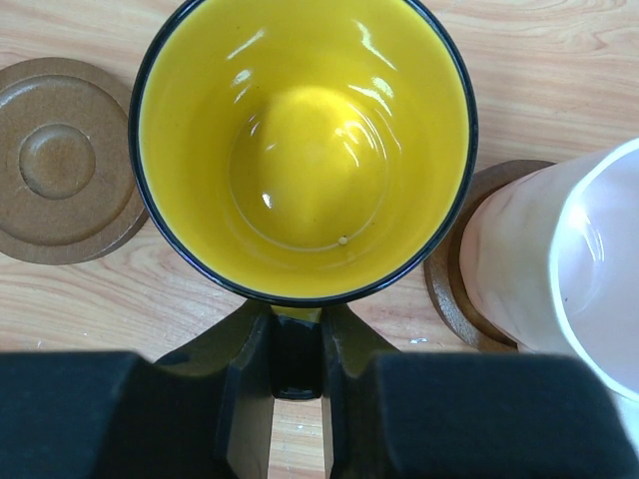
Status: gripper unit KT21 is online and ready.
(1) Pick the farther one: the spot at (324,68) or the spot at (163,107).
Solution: The spot at (324,68)
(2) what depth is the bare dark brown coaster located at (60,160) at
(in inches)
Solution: 8.2 in
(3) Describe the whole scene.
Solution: A dark two-fingered gripper reaches in from the bottom and holds a yellow mug with a dark rim by its handle. An empty round brown coaster lies on the left, and a pale pinkish-white cup sits over another brown coaster on the right. Everything is above a light wood-grain surface.
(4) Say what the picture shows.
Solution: A gripper is holding the handle of an empty yellow mug above a light wood-grain surface, with a round coaster on one side and a pale cup on a coaster on the other.
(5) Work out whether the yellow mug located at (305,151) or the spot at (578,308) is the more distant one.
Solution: The spot at (578,308)
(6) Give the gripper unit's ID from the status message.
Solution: KT21
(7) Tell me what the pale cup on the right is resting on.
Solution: A round brown coaster
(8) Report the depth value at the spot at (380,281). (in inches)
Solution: 4.0 in
